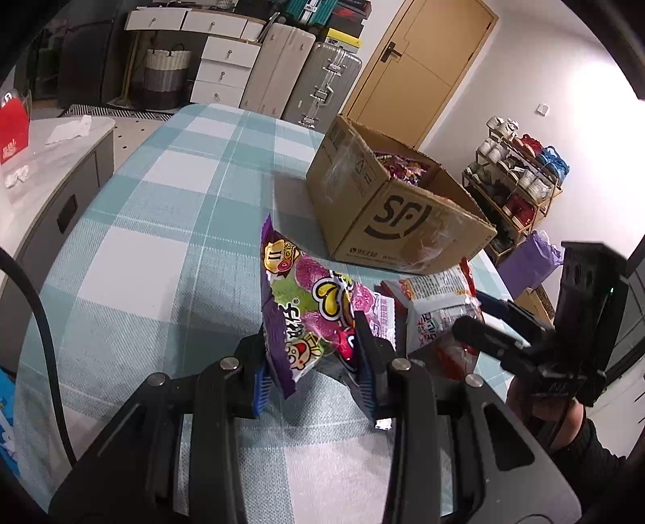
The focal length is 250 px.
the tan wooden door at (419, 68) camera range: 1.995 metres
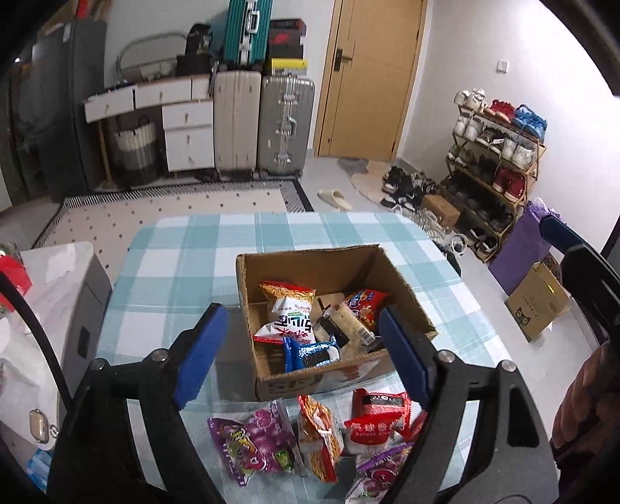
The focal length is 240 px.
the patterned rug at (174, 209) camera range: 1.615 metres
